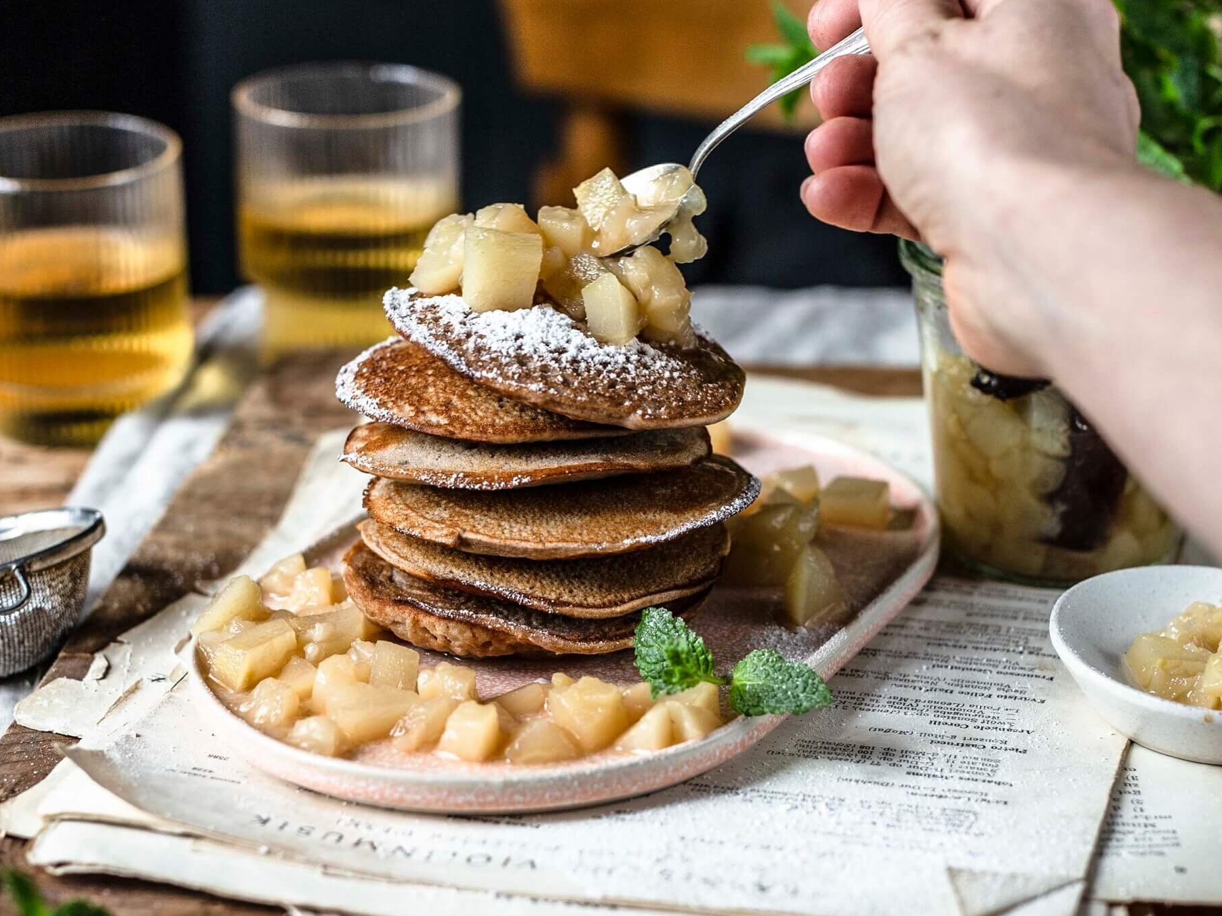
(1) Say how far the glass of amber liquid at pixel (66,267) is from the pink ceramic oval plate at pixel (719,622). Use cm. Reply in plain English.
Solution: The distance separating the glass of amber liquid at pixel (66,267) and the pink ceramic oval plate at pixel (719,622) is roughly 26.8 cm.
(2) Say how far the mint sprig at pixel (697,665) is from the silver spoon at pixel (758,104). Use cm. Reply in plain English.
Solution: The distance separating the mint sprig at pixel (697,665) and the silver spoon at pixel (758,104) is roughly 14.2 cm.
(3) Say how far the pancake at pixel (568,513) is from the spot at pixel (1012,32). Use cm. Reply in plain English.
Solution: The distance separating the pancake at pixel (568,513) and the spot at pixel (1012,32) is roughly 15.5 cm.
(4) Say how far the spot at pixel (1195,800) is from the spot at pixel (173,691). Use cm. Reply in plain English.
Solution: The distance separating the spot at pixel (1195,800) and the spot at pixel (173,691) is roughly 24.2 cm.
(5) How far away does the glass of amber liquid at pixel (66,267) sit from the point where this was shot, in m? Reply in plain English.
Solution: The glass of amber liquid at pixel (66,267) sits 0.851 m from the camera.
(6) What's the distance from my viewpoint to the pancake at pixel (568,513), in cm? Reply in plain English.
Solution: In camera coordinates, the pancake at pixel (568,513) has a depth of 65.4 cm.
